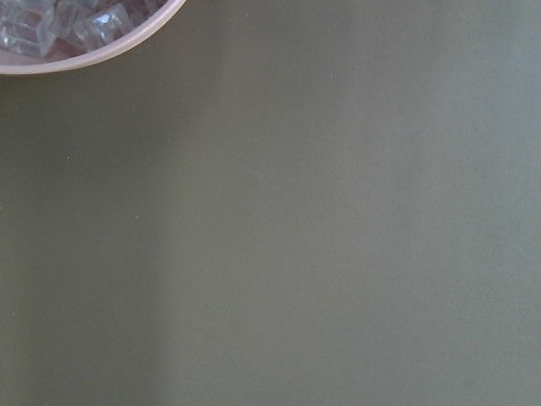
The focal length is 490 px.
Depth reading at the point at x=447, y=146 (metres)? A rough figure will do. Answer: 0.33 m
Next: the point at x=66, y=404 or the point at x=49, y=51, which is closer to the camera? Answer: the point at x=49, y=51
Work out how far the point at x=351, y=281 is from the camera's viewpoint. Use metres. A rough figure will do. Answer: 0.33 m
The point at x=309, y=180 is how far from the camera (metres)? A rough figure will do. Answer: 0.32 m
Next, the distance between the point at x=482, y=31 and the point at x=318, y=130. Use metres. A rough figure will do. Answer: 0.13 m
